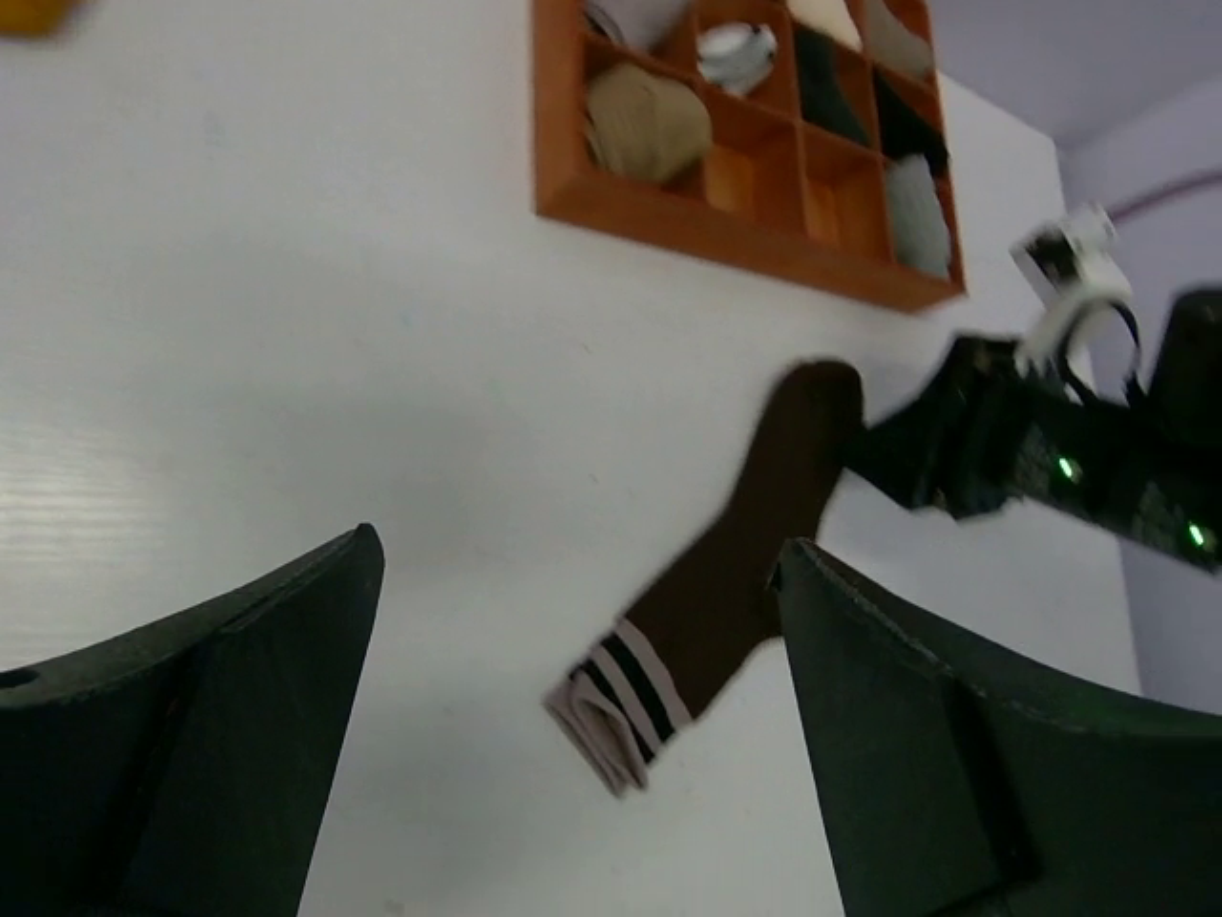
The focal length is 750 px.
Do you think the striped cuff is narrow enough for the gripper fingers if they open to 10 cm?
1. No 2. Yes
2
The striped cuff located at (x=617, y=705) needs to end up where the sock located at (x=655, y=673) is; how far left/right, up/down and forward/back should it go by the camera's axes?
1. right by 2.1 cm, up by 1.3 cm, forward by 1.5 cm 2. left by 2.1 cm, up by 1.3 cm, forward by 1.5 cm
1
